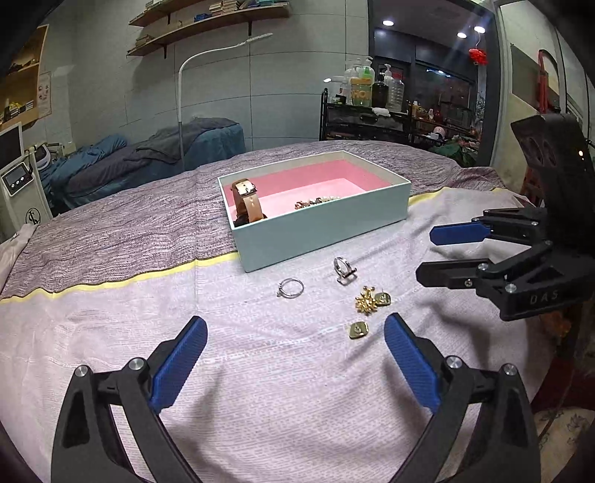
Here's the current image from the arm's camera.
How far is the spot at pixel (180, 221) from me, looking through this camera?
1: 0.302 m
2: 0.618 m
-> 1
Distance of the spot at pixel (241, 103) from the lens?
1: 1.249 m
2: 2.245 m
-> 1
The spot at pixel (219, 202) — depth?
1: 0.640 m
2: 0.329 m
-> 2
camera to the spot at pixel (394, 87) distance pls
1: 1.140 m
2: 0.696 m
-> 2
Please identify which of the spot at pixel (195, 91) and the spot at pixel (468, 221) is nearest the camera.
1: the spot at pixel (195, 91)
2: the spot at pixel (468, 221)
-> 2
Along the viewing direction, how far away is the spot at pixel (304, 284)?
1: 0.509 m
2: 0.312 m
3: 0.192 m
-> 3
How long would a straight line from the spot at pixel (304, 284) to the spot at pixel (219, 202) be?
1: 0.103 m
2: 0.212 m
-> 2
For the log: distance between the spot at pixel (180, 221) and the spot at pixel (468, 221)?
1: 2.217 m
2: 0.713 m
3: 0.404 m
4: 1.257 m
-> 3
